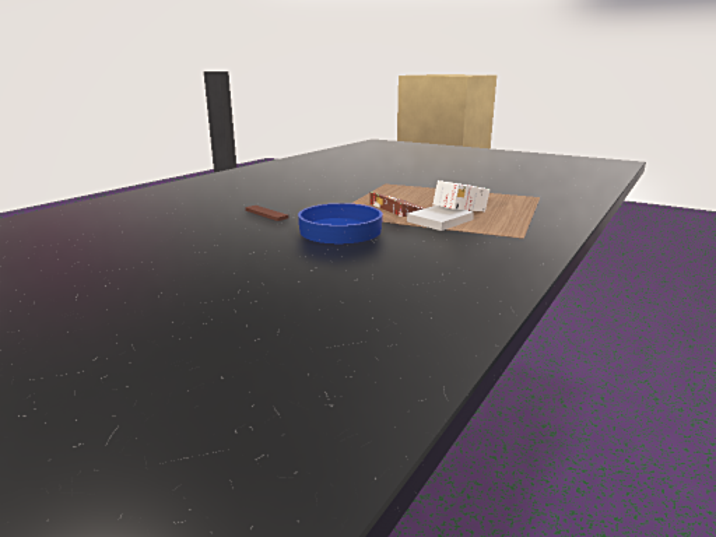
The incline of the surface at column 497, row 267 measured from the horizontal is 0°.
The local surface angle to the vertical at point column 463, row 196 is 1°.
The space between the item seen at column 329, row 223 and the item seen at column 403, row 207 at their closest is 6.1 centimetres.
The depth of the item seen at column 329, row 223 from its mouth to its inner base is 2.4 centimetres.
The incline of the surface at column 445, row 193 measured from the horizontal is 76°.
